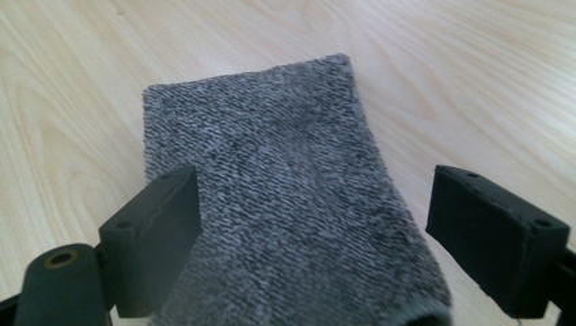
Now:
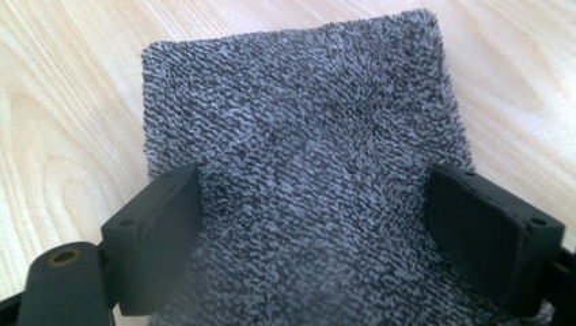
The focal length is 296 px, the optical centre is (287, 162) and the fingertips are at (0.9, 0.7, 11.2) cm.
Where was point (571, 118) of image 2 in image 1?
[455, 122]
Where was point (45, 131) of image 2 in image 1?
[69, 154]
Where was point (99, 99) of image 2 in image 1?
[109, 128]
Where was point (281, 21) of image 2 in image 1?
[244, 63]
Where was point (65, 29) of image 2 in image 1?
[82, 78]
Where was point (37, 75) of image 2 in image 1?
[61, 113]
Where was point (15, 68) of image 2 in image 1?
[45, 109]
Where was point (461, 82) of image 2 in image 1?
[377, 100]
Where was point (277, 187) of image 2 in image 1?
[240, 178]
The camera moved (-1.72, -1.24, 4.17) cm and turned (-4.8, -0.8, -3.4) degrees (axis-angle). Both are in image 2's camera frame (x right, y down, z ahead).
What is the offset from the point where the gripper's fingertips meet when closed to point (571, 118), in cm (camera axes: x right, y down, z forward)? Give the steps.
In image 1: (455, 122)
Lens distortion: small
Corrected for the turn = (455, 122) rotated by (4.8, 0.8, 3.4) degrees = (466, 106)
Disparity in x = 466 - 571 = -105 px
Pixels from centre = 466 - 287 = 179 px
Depth = (focal length × move right - pixels from centre × move ahead) / disparity = (296 × (-1.72) - 179 × 4.17) / (-105) = (-509.12 - 746.43) / (-105) = -1255.55 / (-105) = 12.0 cm
Right of the camera = (x - centre x) × depth / focal length = (571 - 287) × 12.0 / 296 = 11.5 cm
Down from the camera = (y - centre y) × depth / focal length = (118 - 162) × 12.0 / 296 = -1.8 cm
Offset = (right, down, depth) - fingertips = (11.5, -1.8, 12.0) - (0.9, 0.7, 11.2) = (10.6, -2.5, 0.8) cm
Between the fingers? no
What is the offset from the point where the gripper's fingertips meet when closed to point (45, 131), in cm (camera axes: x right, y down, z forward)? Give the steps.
In image 1: (69, 154)
Lens distortion: small
Corrected for the turn = (69, 154) rotated by (4.8, 0.8, 3.4) degrees = (75, 116)
Disparity in x = 75 - 45 = 30 px
Pixels from centre = 75 - 287 = -212 px
Depth = (focal length × move right - pixels from centre × move ahead) / disparity = (296 × (-1.72) - (-212) × 4.17) / 30 = (-509.12 - (-884.04)) / 30 = 374.92 / 30 = 12.5 cm
Right of the camera = (x - centre x) × depth / focal length = (45 - 287) × 12.5 / 296 = -10.2 cm
Down from the camera = (y - centre y) × depth / focal length = (131 - 162) × 12.5 / 296 = -1.3 cm
Offset = (right, down, depth) - fingertips = (-10.2, -1.3, 12.5) - (0.9, 0.7, 11.2) = (-11.1, -2.0, 1.3) cm
Between the fingers? no
